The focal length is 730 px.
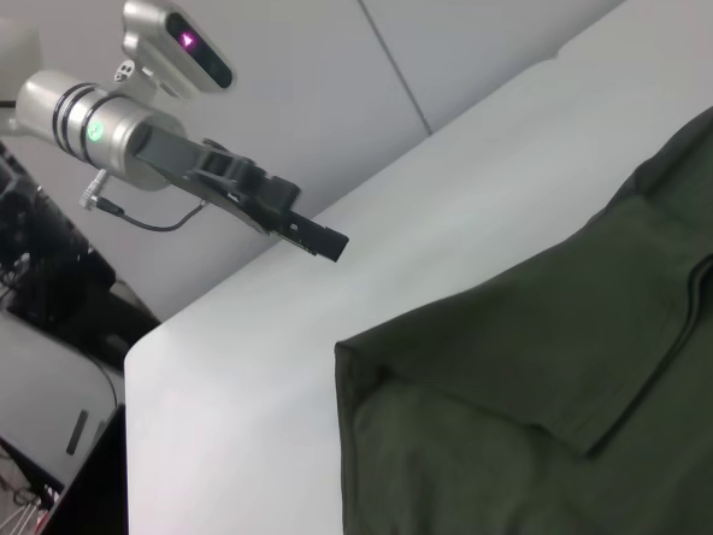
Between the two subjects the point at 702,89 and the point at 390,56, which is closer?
the point at 702,89

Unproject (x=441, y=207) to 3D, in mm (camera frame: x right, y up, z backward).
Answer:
(81, 57, -699)

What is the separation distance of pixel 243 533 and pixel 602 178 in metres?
0.384

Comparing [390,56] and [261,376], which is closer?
[261,376]

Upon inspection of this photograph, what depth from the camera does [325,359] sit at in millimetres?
597

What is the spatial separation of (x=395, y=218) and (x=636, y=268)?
302 mm

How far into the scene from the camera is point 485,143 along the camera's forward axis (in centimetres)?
75.4

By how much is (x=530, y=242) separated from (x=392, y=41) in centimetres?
33.7

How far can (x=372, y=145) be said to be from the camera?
849mm

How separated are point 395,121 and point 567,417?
507 millimetres

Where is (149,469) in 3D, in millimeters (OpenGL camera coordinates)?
(-171, -167, -605)

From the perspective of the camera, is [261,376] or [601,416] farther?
[261,376]

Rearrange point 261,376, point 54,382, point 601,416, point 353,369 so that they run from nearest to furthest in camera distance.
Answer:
point 601,416 → point 353,369 → point 261,376 → point 54,382

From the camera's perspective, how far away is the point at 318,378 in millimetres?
580

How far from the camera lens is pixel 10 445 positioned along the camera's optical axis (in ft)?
5.225

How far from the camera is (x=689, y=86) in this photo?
2.066 feet

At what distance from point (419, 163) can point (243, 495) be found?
0.427m

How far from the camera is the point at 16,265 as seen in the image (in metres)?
1.511

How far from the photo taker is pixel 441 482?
0.424 m

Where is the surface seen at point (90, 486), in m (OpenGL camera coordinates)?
(-0.254, -0.209, -0.700)

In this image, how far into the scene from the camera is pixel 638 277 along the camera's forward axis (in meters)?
0.462

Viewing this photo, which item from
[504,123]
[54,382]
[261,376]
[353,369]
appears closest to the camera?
[353,369]

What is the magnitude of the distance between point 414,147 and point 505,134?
13.3 centimetres
